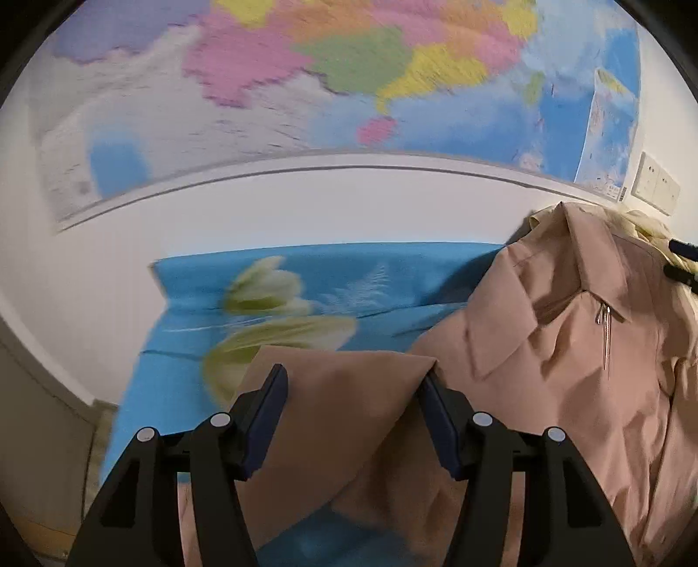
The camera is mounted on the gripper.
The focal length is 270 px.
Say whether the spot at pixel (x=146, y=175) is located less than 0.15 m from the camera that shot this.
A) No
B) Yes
A
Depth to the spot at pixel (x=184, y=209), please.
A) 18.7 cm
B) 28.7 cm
B
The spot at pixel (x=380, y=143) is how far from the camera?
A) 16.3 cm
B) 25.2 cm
B
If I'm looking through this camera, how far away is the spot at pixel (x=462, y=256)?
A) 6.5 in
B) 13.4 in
B
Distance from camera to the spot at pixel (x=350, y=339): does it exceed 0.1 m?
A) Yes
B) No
A
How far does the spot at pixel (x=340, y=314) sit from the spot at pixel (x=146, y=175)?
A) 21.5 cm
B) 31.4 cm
B
